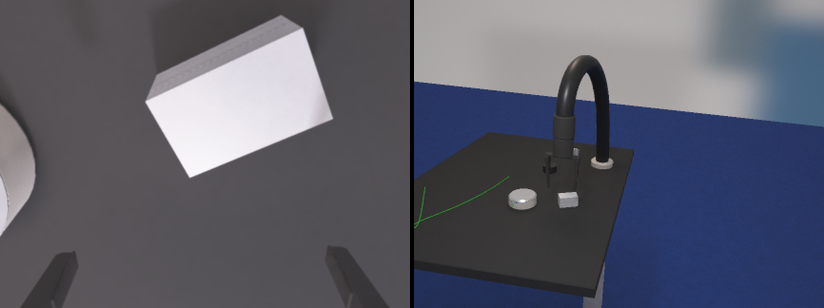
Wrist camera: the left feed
<question>How far is the block at column 239, row 96 from where the picture was taken? [centimetres]</question>
<answer>Roughly 11.9 cm</answer>
<question>Which one's further back, the spot at column 254, row 176 or the spot at column 33, row 16?</question>
<answer>The spot at column 254, row 176</answer>
<question>What's the distance between the block at column 239, row 96 and the spot at column 231, row 196? [centimetres]</question>
<answer>Roughly 7.5 cm</answer>
